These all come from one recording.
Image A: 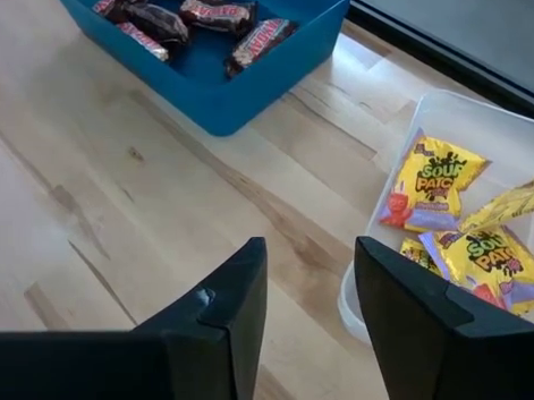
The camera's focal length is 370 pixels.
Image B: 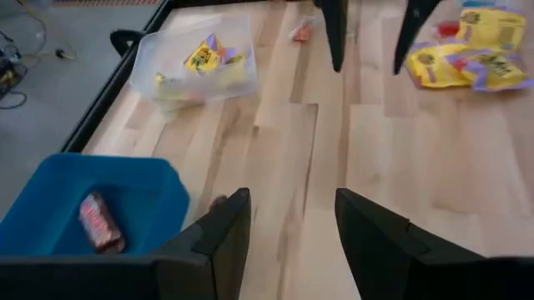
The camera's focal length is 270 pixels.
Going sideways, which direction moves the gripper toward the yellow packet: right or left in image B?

right

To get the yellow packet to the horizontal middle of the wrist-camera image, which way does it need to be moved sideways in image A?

left

